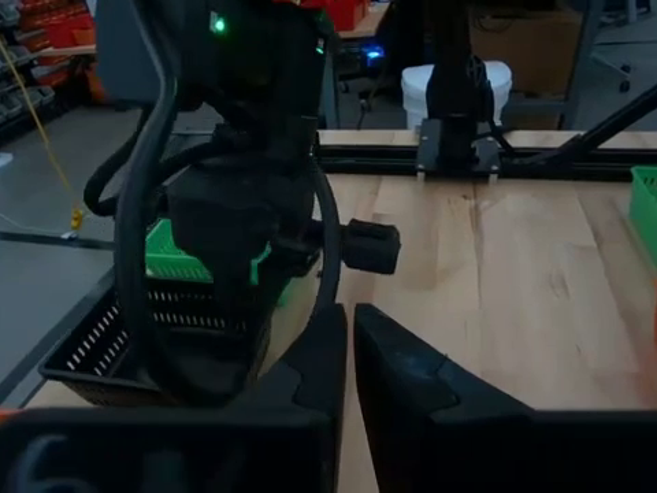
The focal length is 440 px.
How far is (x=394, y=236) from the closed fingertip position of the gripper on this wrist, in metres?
0.147

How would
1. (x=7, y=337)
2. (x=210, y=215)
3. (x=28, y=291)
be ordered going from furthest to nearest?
(x=28, y=291), (x=7, y=337), (x=210, y=215)

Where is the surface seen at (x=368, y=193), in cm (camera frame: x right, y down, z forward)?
(6.1, -8.1, 68.6)

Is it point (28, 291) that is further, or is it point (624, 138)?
point (28, 291)

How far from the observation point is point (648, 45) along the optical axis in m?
3.940

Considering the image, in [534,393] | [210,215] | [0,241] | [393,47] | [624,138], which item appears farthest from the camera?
[393,47]

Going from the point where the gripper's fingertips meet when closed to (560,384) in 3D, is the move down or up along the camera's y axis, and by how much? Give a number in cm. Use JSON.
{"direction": "down", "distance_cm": 10.1}

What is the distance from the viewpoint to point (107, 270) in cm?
201.8

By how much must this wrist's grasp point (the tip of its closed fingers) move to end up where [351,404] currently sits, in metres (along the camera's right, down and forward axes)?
(0.013, 0.120, 0.282)

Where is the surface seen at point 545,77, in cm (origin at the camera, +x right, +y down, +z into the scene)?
(103.2, -80.6, 213.5)

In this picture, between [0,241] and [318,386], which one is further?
[0,241]

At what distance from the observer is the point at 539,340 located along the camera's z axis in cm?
43.4

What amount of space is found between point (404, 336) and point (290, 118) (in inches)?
7.31

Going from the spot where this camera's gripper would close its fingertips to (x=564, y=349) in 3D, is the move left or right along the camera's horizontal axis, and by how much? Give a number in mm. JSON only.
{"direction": "right", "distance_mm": 216}

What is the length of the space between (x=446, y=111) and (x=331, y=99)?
196.6 centimetres

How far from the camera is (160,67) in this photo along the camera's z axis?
0.572 feet

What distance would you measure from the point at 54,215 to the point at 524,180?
263.7cm

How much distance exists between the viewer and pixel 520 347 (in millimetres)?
429

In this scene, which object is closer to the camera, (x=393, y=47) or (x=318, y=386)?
(x=318, y=386)

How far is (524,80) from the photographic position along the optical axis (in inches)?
84.50

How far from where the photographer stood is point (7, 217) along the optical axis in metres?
2.551

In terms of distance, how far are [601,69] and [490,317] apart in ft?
13.096

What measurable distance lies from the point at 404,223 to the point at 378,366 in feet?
1.770

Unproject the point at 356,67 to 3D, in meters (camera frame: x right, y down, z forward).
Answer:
(0.217, -1.403, 3.492)

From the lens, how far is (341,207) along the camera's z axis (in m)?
0.662

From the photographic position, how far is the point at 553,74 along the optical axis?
6.970ft

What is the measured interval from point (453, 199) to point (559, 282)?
0.206m
